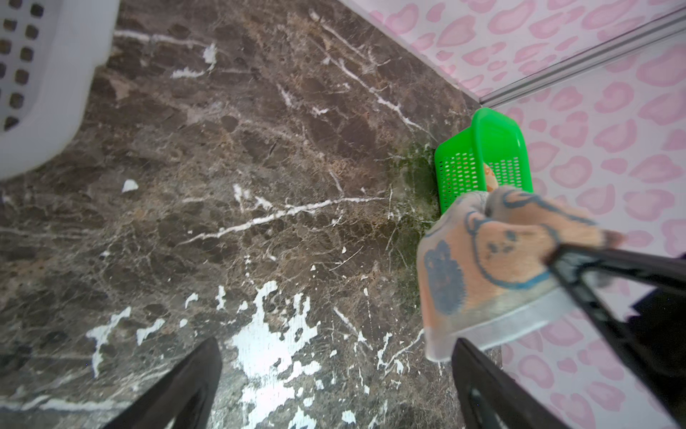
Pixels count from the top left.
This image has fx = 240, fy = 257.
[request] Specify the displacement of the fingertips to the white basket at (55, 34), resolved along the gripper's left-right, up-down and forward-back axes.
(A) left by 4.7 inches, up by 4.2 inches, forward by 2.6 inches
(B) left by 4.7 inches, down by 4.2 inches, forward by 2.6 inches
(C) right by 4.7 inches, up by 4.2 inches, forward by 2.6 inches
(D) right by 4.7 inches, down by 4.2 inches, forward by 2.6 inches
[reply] A
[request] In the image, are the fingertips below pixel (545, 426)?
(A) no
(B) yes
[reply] A
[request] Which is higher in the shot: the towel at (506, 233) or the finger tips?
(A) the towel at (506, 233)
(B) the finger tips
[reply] A
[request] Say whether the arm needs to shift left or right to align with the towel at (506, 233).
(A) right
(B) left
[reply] A
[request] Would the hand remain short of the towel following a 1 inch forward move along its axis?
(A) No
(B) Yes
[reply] B
